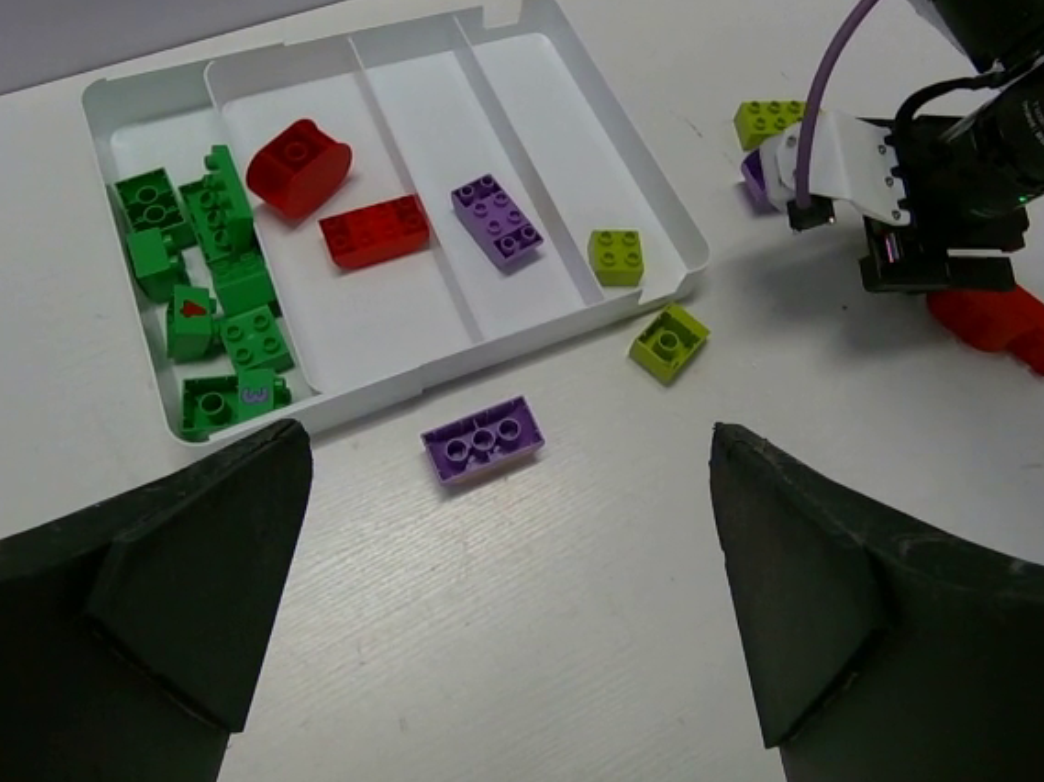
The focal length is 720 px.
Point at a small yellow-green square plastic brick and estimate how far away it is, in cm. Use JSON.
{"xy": [676, 336], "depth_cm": 45.4}
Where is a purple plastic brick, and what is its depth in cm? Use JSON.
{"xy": [470, 446], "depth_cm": 41.4}
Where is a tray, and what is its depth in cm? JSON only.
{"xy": [443, 101], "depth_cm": 53.4}
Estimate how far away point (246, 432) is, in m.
0.375
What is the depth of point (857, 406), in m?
0.467
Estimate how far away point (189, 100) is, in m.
0.499
